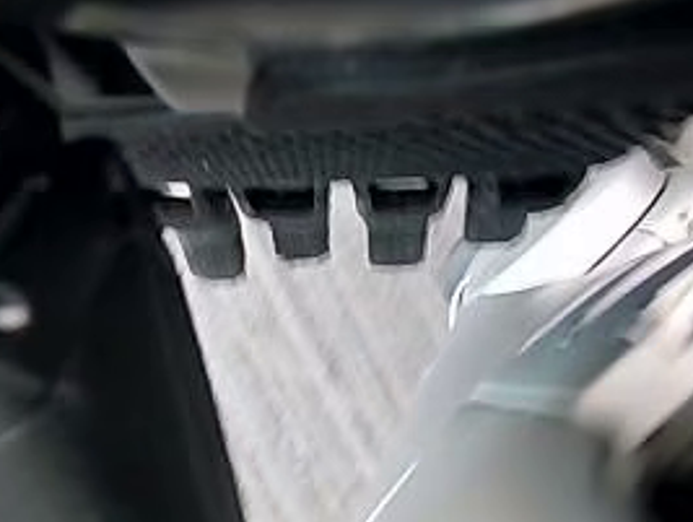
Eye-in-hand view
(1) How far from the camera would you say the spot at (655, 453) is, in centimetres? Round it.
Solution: Roughly 13 centimetres from the viewpoint.
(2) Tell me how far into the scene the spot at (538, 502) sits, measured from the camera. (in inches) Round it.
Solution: That's 5 inches.
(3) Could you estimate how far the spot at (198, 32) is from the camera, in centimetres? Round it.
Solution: Approximately 5 centimetres.
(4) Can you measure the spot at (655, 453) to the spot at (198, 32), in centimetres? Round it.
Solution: It comes to 11 centimetres.
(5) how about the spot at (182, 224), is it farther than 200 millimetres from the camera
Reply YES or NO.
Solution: NO
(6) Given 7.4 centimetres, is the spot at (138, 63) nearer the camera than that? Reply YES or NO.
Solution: YES
